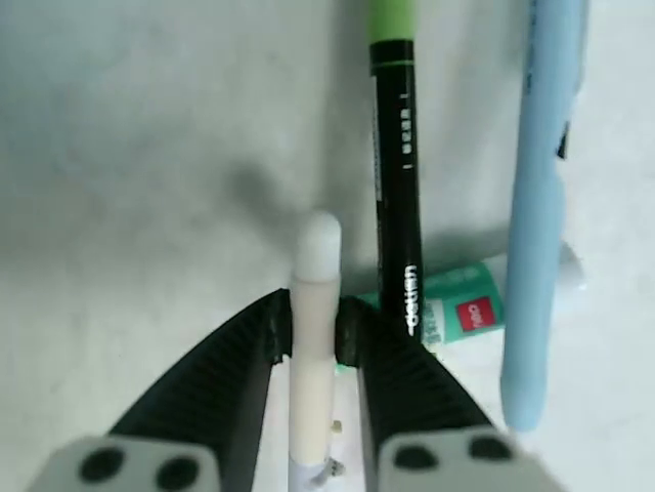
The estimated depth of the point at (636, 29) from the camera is 4.6 inches.
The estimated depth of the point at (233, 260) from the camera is 5.5 inches.
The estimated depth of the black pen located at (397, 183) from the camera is 4.6 inches.
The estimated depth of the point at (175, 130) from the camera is 4.9 inches.
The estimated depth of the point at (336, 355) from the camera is 5.2 inches.
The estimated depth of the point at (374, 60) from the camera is 4.4 inches.
